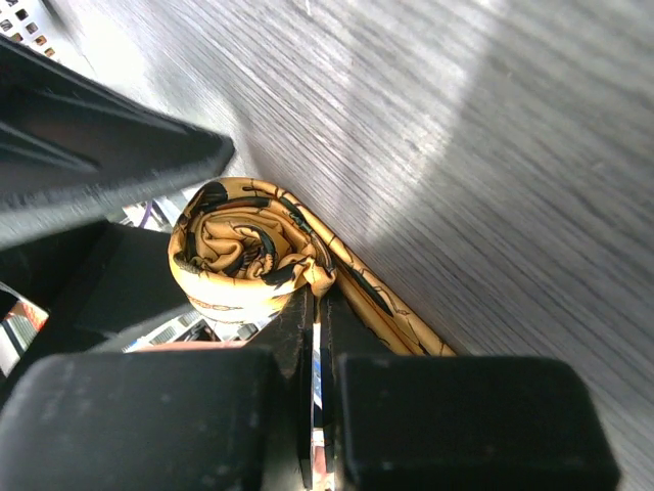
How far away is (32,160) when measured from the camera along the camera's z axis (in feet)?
0.352

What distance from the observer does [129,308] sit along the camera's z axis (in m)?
0.168

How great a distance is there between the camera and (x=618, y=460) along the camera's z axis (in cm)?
7.6

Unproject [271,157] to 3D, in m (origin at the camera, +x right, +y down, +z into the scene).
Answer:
(-0.018, -0.027, 0.125)

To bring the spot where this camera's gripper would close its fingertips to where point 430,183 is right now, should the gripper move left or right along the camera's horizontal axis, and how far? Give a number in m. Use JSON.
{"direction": "right", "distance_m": 0.020}

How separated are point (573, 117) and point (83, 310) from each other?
0.608ft

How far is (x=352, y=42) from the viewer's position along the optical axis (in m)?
0.062

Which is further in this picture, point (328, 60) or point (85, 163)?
point (85, 163)

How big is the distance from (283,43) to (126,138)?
0.062 m

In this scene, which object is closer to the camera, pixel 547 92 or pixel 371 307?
pixel 547 92

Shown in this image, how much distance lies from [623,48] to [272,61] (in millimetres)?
67

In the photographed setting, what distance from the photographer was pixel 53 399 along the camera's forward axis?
0.107 feet

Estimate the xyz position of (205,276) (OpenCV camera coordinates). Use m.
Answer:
(-0.038, 0.010, 0.125)

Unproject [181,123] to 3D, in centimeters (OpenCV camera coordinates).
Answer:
(-4.4, -3.7, 12.0)

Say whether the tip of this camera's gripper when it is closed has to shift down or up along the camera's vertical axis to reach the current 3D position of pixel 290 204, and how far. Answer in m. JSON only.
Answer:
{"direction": "up", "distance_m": 0.031}

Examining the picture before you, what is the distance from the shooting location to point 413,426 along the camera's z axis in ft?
0.103

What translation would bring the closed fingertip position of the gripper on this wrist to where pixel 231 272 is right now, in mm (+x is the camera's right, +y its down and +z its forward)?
(-29, -9, -20)

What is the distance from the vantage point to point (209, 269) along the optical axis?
0.426 ft

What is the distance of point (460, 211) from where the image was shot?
67mm

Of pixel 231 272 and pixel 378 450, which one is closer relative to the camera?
pixel 378 450

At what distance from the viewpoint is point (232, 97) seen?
119 mm

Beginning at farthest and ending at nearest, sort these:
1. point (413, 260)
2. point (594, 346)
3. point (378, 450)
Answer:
point (413, 260) > point (594, 346) > point (378, 450)

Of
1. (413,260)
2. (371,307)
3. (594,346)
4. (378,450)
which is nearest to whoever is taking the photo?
(378,450)

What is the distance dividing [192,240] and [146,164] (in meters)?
0.031

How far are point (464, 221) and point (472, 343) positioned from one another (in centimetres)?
3.9

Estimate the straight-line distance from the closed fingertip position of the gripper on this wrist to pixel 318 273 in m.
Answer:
0.030

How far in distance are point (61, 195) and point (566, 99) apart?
11.2 cm
